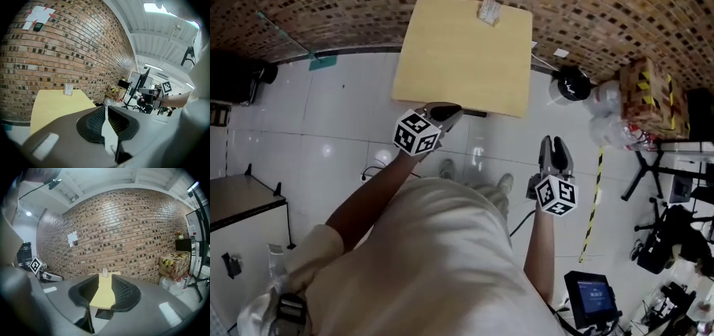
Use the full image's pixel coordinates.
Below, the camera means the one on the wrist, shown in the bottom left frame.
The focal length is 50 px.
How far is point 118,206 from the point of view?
0.73 meters

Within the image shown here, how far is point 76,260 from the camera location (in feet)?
3.26

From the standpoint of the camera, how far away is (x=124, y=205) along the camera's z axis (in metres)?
0.70

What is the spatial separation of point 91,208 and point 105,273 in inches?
50.26

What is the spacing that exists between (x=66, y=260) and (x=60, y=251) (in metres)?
0.34

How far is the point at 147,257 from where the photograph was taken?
0.69 meters

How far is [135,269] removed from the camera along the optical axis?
29.30 inches

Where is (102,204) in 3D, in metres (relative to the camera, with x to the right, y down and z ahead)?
(-0.037, -0.906, 0.782)

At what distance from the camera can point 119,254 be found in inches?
31.14

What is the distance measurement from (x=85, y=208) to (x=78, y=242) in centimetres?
77.8

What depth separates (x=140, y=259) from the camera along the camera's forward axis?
716 millimetres

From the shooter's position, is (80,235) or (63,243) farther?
(63,243)

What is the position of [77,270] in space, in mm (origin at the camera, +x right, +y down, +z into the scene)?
(-628, 479, 1016)

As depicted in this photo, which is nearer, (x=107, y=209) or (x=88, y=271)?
(x=107, y=209)

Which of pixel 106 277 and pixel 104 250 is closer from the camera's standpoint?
pixel 106 277

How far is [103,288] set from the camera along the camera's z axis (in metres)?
0.48

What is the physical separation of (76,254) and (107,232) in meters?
0.79

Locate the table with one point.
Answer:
(102,298)
